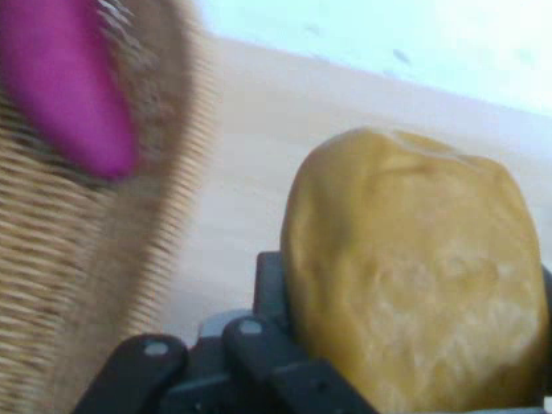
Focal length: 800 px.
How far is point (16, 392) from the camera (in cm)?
31.3
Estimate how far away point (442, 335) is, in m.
0.14
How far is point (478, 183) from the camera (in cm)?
15.6
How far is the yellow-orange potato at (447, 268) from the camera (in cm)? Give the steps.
True span ≈ 4.7 cm
Edges: (284, 275), (540, 265)
Span in pixels = sqrt((540 - 284)^2 + (275 - 265)^2) = 256 px
Depth = focal length * true span / span in pixels = 800 * 4.7 / 256 = 14.7 cm
